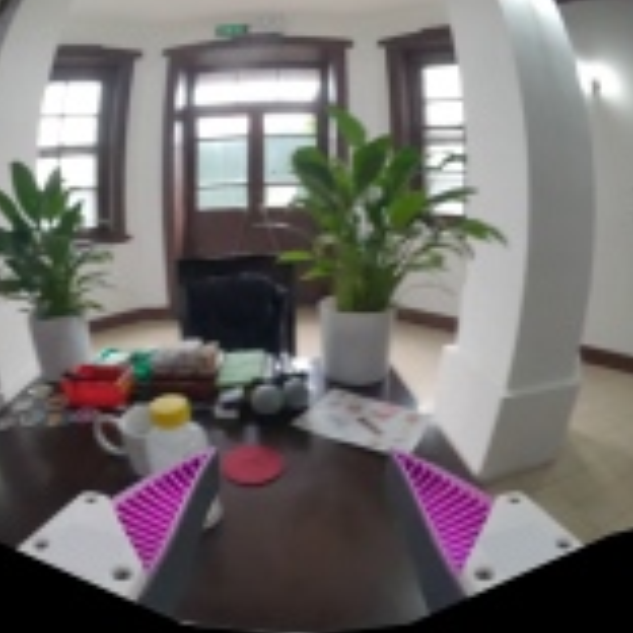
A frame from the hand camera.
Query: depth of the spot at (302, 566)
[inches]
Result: It's about 12.2in away.
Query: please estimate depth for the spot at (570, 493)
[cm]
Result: Around 105.5cm.
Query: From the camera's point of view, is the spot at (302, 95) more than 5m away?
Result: no
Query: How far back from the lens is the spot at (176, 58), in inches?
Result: Depth: 107.8in.
